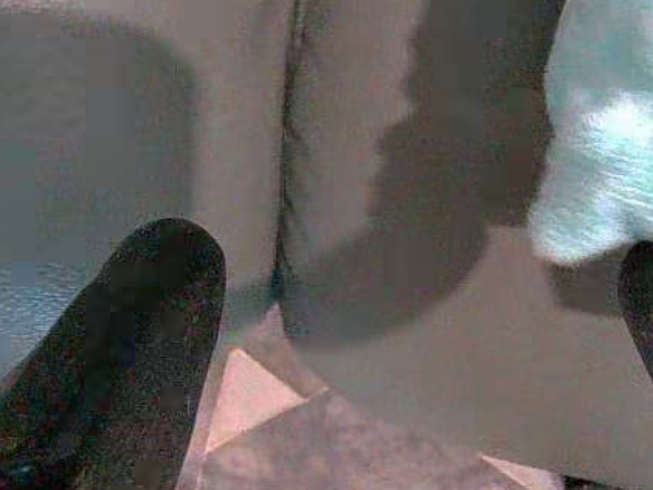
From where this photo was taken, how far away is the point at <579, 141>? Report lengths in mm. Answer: Approximately 85mm.
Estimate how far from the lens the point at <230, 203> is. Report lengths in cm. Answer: Looks like 16.3cm.
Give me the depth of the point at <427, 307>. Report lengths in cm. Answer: Its depth is about 16.0cm.
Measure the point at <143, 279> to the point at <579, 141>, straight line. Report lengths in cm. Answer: Around 6.2cm, point to point.
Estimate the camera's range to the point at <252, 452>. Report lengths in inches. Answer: Its depth is about 30.4in.
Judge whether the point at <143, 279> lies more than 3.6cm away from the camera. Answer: Yes.
